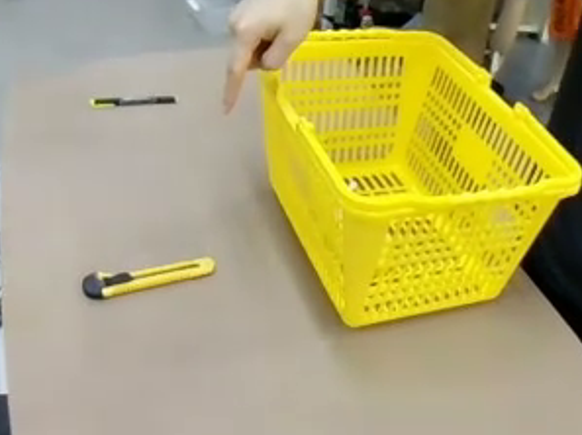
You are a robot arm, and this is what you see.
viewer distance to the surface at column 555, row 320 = 76 centimetres
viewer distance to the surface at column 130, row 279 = 75 centimetres
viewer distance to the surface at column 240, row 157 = 97 centimetres
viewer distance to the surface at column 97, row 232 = 83 centimetres
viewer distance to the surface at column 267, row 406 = 64 centimetres
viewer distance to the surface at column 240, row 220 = 86 centimetres
